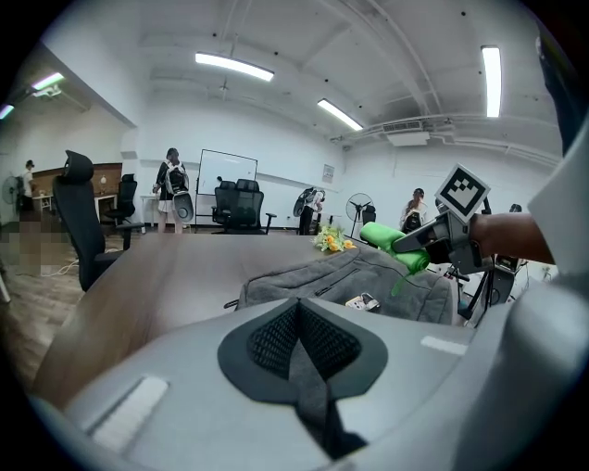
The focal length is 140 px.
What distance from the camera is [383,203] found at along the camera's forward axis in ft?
10.56

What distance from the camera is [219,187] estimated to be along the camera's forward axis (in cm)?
237.1

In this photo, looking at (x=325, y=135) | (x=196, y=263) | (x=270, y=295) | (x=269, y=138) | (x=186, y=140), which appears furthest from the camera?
(x=325, y=135)

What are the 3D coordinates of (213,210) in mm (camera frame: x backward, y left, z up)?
(-2211, 1407, 421)

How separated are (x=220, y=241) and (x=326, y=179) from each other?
13.669ft

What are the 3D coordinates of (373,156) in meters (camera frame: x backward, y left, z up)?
(-3.349, -2.270, 2.268)

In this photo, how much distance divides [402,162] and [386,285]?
156.13 inches

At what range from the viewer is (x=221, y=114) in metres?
2.20

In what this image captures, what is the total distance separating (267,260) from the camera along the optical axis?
455 millimetres

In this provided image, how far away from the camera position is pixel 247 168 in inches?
106.80

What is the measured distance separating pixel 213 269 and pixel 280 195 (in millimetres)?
3418

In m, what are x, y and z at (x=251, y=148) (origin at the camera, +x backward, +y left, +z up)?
(-2.788, 0.984, 1.964)

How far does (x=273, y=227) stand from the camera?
375.4 centimetres

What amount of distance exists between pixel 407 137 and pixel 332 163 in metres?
2.27

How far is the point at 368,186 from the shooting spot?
3.58m

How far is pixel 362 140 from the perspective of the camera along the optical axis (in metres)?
3.47

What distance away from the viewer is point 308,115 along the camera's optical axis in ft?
9.07

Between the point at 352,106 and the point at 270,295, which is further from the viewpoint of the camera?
the point at 352,106

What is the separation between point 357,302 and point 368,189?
13.617ft

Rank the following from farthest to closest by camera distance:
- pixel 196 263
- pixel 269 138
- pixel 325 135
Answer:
1. pixel 325 135
2. pixel 269 138
3. pixel 196 263

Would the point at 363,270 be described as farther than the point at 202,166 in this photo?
No

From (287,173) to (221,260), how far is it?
3456 mm

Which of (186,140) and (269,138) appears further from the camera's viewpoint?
(269,138)
